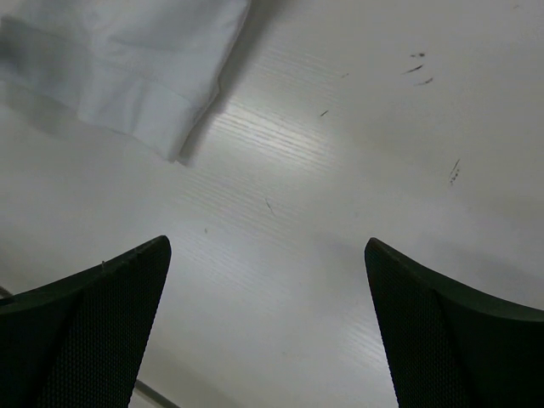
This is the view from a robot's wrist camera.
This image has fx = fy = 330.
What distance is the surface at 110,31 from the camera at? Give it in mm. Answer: It's about 348 millimeters away.
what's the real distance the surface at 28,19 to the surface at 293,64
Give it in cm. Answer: Somewhere around 33.0 centimeters.
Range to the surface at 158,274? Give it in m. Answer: Roughly 0.136 meters.
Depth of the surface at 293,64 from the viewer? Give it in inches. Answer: I'd say 11.7 inches.
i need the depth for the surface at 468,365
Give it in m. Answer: About 0.068 meters.
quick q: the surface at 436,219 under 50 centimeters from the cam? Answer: yep
